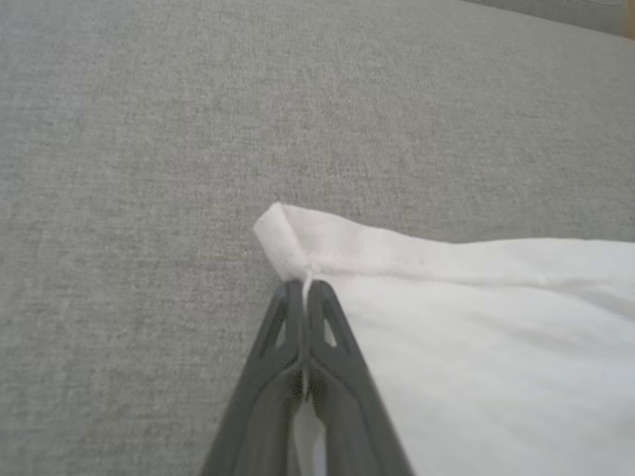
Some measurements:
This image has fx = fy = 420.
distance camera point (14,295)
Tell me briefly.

Looks like 97 mm.

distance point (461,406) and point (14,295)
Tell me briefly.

Close to 113 mm.

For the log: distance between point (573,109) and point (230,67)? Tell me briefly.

Just about 155 mm.

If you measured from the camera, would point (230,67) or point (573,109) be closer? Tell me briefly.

Should be point (230,67).

